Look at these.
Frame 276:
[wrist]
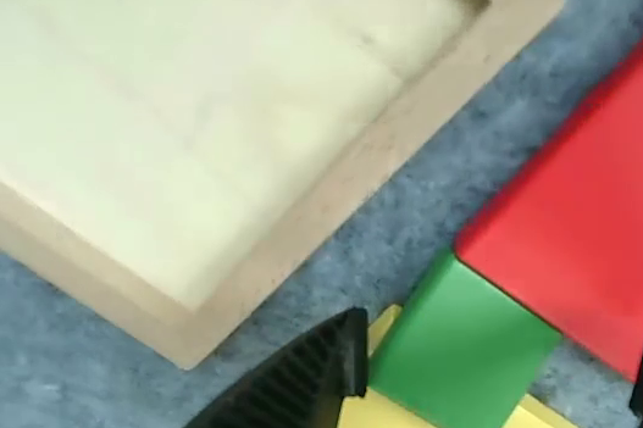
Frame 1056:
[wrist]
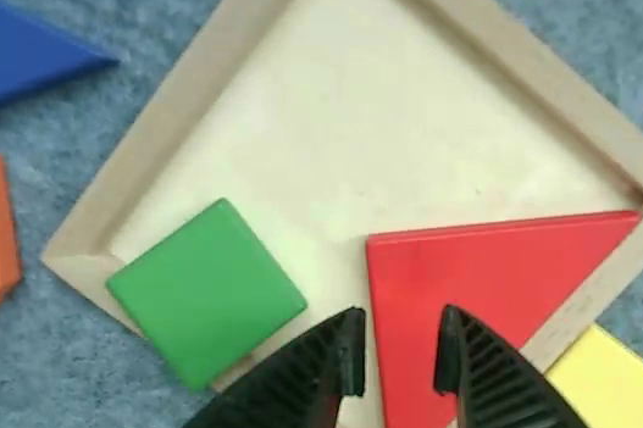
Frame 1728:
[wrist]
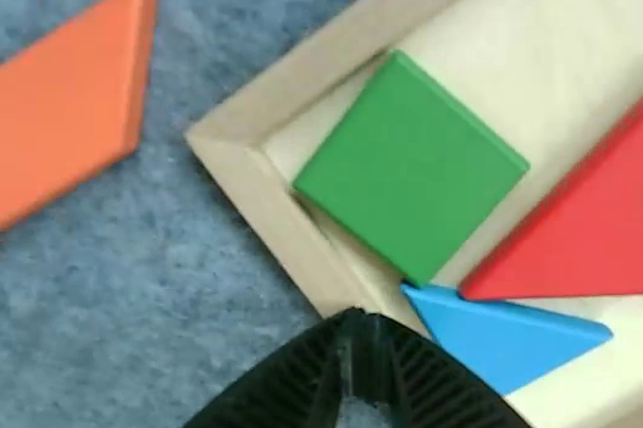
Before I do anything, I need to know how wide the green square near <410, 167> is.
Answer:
Approximately 1.4 in
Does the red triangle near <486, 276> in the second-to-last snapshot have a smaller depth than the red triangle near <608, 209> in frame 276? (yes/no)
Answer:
No
